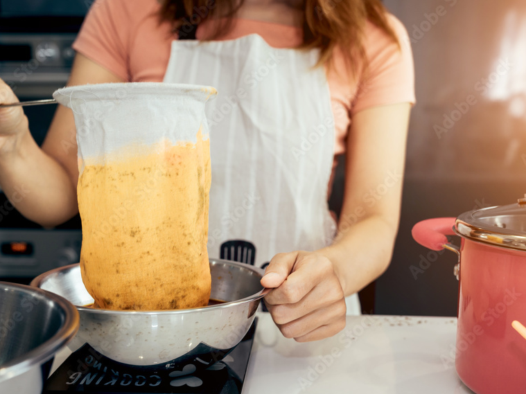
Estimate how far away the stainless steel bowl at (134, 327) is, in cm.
44.9
